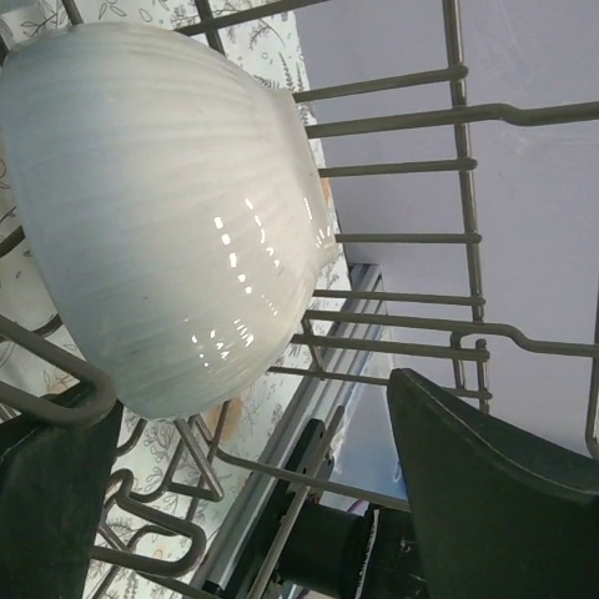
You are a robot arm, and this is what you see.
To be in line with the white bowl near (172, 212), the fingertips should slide 1.8 cm to the left.
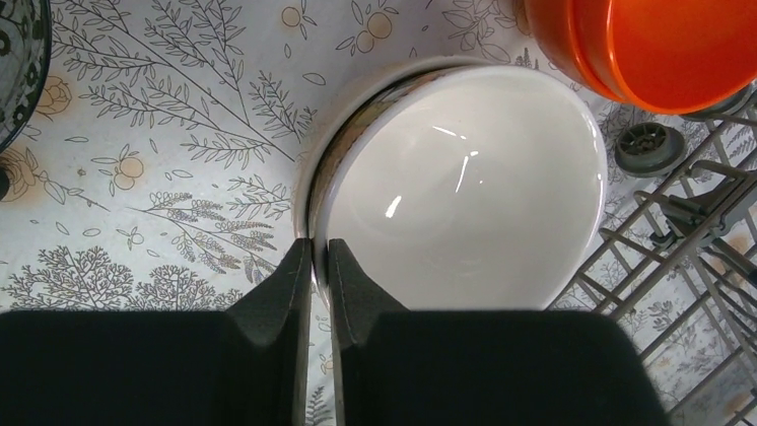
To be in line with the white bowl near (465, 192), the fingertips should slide 6.5 cm to the right.
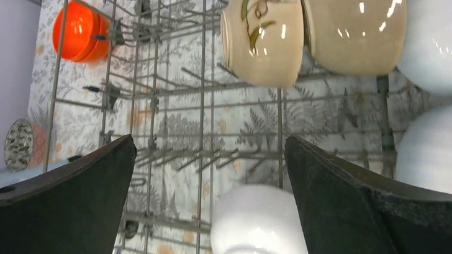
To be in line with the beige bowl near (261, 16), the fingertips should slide 4.5 cm to the right.
